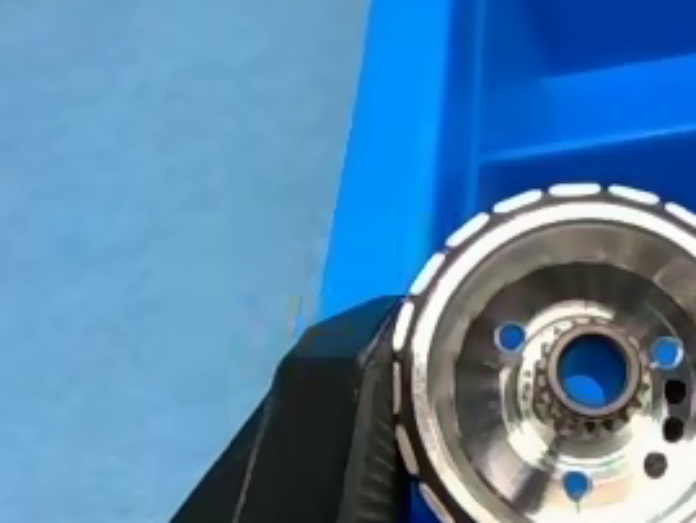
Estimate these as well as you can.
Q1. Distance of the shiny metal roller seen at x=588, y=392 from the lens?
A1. 9.9 cm

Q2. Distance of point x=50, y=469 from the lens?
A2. 20.7 cm

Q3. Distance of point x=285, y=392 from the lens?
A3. 8.6 cm

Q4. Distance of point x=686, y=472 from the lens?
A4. 9.0 cm

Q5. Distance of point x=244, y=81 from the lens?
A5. 26.6 cm

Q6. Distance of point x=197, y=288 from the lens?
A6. 22.6 cm

